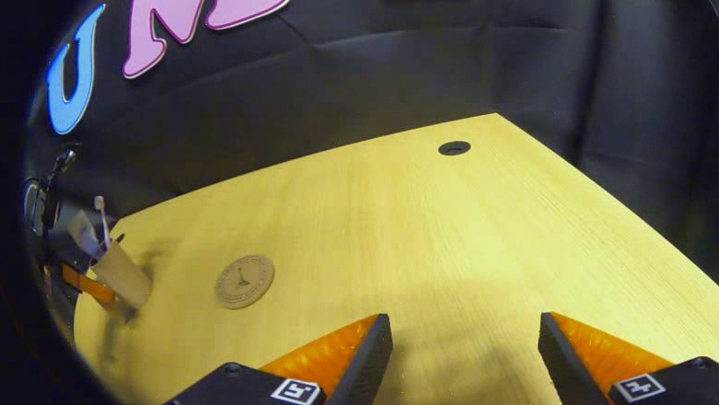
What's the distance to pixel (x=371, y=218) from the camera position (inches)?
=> 14.5 in
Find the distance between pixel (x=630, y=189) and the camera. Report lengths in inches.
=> 15.7 in
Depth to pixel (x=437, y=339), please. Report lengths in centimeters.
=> 20.9 cm
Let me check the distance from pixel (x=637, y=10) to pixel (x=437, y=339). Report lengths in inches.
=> 23.8 in
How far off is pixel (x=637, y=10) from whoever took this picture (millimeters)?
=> 209 mm
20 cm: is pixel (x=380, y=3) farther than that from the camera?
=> yes
